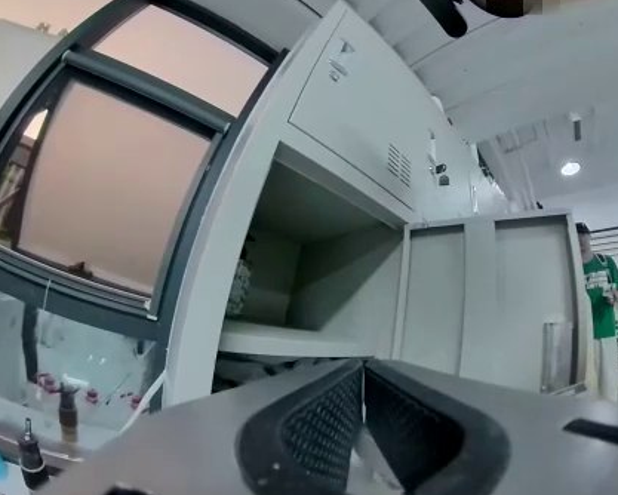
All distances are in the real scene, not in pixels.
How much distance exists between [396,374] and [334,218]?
1.256ft

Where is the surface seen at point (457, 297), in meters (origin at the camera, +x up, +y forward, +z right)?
(-0.070, 0.262, 0.203)

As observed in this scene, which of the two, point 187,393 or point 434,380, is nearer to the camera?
point 434,380

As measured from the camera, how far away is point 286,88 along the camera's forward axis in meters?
0.253

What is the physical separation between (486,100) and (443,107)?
13.87 inches

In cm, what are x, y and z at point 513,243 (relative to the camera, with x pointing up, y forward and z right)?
(0.6, 22.7, 27.6)

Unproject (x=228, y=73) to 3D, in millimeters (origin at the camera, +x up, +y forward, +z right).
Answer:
(918, 1027, -461)

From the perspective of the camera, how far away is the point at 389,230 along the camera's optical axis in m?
0.408

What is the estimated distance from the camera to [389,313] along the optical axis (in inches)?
13.58

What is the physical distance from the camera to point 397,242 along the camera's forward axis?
37.9cm

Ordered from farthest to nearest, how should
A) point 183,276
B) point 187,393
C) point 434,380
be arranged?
point 183,276
point 187,393
point 434,380

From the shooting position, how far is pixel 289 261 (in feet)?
2.191

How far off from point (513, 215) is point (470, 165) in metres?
0.534

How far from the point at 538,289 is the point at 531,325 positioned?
0.156 ft

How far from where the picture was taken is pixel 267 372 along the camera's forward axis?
41.1 centimetres

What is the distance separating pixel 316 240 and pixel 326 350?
370mm

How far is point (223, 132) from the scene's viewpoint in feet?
2.964

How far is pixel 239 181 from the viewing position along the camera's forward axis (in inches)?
8.27

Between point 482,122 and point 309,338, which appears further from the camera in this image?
point 482,122

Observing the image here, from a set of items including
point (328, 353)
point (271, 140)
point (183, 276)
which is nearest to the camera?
point (271, 140)

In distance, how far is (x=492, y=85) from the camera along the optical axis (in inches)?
41.96

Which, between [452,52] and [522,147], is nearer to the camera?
[452,52]

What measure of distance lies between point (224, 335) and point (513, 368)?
341mm
